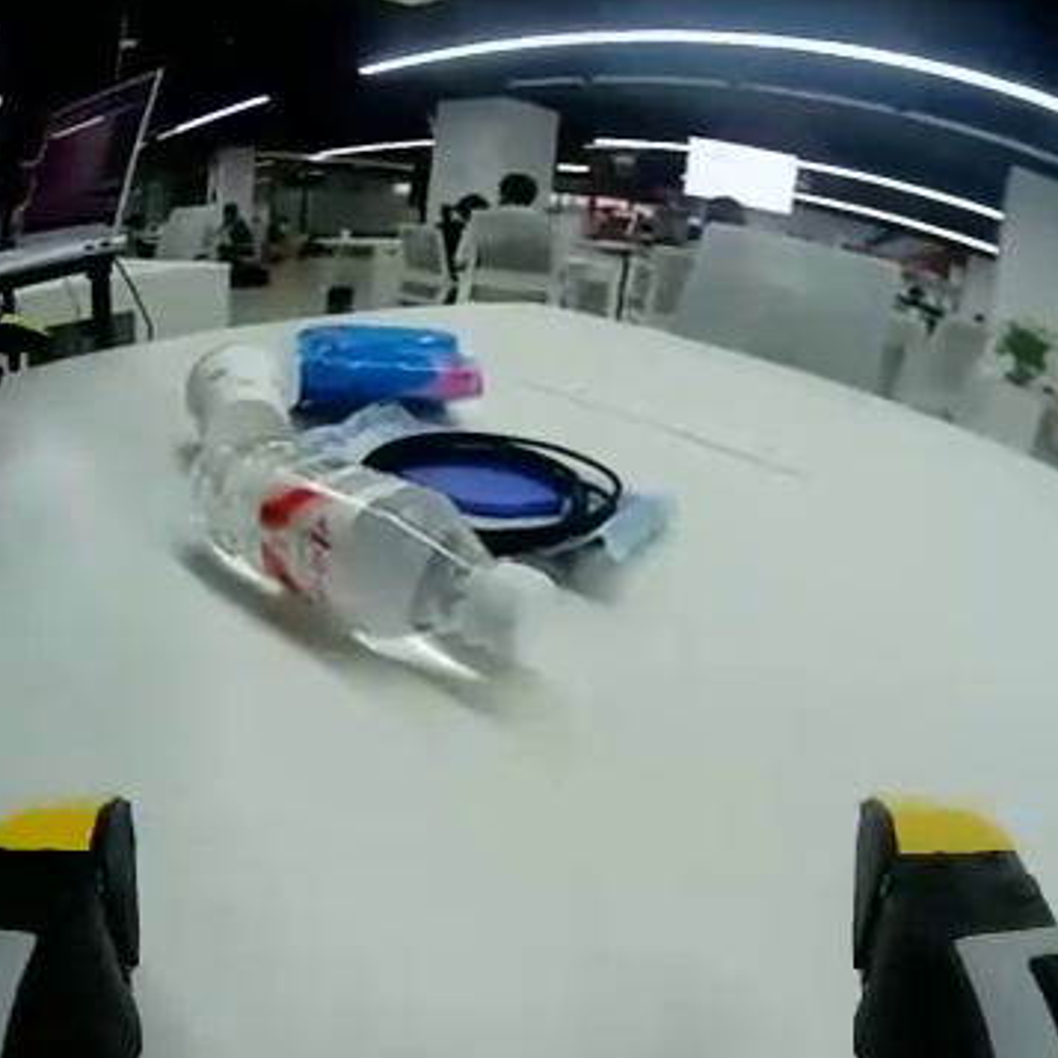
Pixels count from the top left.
To grasp the bottle near [357, 540], the gripper must open about 5.9 cm.
